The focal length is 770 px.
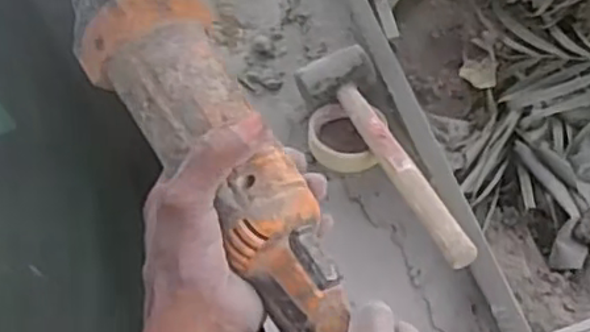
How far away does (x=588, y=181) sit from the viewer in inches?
34.41

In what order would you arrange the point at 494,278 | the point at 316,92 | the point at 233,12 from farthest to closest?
the point at 233,12
the point at 316,92
the point at 494,278

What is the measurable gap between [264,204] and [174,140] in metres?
0.068

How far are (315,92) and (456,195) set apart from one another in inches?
7.39

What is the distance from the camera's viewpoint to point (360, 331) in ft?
1.317

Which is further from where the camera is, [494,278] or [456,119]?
[456,119]

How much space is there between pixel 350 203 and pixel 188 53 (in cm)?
38.4

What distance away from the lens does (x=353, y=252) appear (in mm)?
785

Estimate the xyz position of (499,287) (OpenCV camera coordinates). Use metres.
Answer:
(0.191, 0.113, 0.702)

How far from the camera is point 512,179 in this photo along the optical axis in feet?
2.962

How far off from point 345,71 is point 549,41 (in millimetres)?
325

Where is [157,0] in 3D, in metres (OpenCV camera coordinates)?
(-0.080, -0.098, 0.465)

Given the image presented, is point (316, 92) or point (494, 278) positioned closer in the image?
point (494, 278)

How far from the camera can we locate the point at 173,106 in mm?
452

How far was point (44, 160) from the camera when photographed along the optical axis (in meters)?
1.068

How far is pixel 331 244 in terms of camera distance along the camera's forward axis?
2.608 feet

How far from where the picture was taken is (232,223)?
427 millimetres

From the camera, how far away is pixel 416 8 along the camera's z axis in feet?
3.348

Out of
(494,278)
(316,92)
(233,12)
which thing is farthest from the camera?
(233,12)

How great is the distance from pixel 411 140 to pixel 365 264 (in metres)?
0.141

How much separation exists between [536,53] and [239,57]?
15.15 inches

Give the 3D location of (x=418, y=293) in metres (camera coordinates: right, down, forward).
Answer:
(0.122, 0.125, 0.752)
